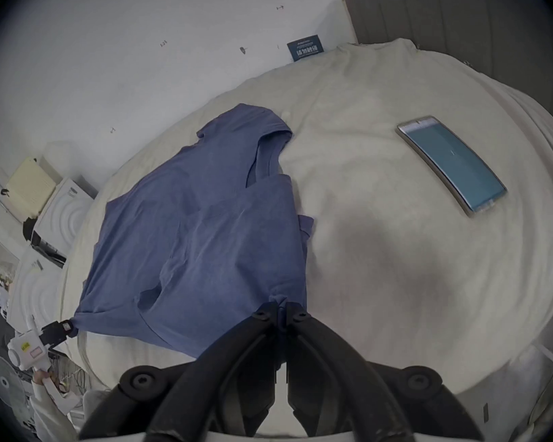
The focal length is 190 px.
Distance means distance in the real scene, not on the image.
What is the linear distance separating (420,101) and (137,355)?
1.975 feet

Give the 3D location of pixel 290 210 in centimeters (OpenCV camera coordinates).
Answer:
(1.5, -1.1, 20.2)

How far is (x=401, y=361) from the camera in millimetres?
99

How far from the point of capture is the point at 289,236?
0.184 metres

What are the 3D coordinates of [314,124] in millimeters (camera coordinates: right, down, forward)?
(62, -159, 286)

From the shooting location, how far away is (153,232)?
0.300m

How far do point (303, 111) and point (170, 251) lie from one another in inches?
13.23

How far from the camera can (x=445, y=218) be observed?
14.0 centimetres

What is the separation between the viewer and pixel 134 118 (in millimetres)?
879

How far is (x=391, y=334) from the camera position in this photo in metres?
0.114

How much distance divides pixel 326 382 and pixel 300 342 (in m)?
0.024

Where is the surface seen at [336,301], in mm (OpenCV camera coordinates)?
(50, 68, 148)

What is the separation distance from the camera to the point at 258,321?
8.4cm

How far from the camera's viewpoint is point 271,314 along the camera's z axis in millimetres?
92

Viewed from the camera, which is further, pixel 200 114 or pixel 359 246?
pixel 200 114

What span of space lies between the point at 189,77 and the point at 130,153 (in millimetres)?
683

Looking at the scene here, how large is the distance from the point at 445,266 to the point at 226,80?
3.781 ft

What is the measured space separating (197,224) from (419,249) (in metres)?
0.263

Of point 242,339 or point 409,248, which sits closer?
point 242,339

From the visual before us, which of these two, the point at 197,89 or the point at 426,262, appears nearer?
the point at 426,262

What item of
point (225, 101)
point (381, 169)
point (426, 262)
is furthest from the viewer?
point (225, 101)

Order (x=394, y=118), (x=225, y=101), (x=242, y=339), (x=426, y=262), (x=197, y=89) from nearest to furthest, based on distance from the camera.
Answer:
(x=242, y=339) → (x=426, y=262) → (x=394, y=118) → (x=225, y=101) → (x=197, y=89)

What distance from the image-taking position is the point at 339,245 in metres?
0.174
